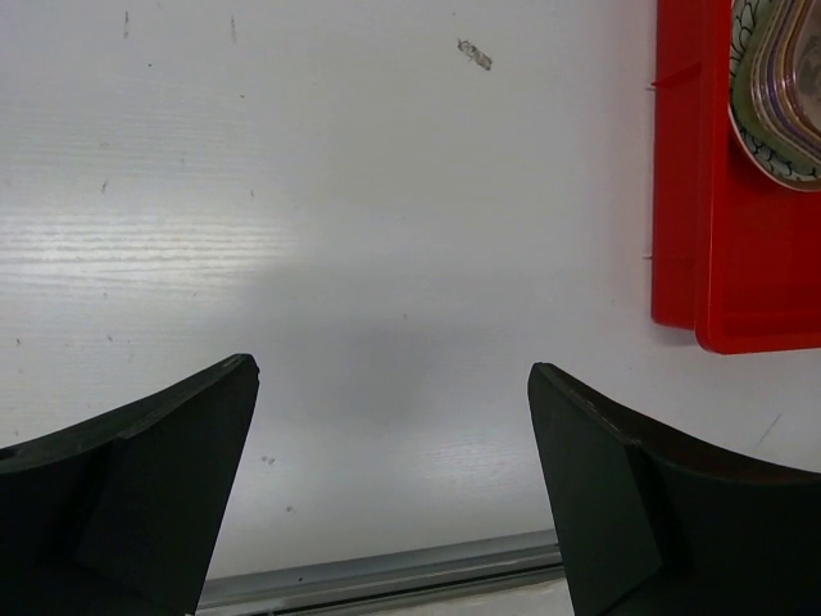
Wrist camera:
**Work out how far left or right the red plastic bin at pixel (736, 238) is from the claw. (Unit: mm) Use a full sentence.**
The lateral offset of the red plastic bin from the gripper fingertips is 303 mm right.

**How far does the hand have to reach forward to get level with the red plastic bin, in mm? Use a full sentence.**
Counting only the direction the gripper points, the red plastic bin is ahead of the jaw tips by 264 mm.

